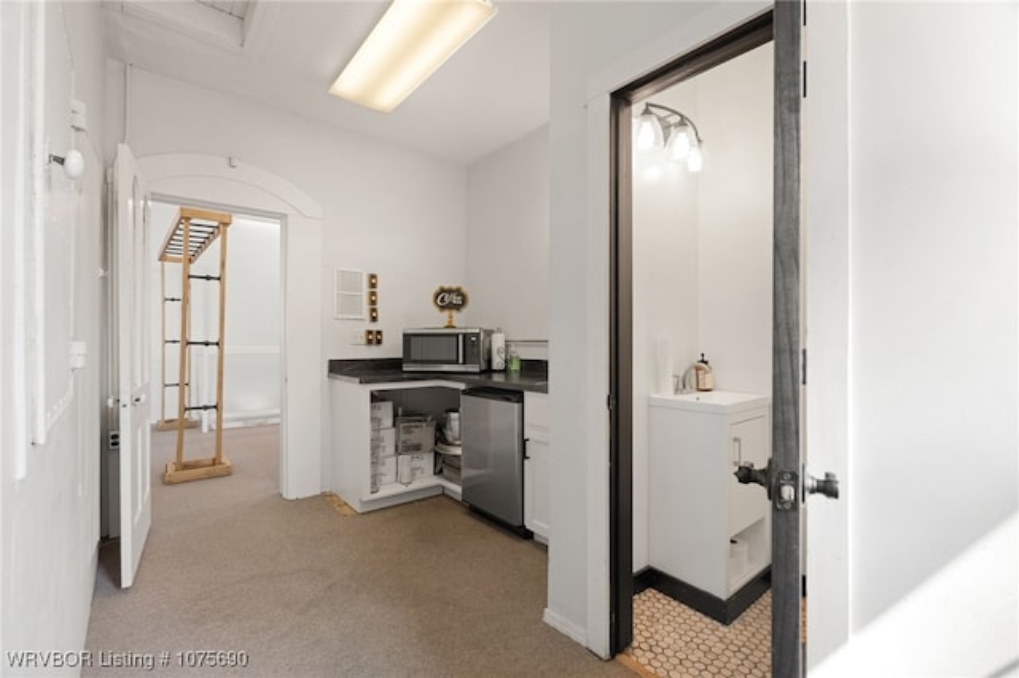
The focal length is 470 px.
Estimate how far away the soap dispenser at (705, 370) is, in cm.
234.0
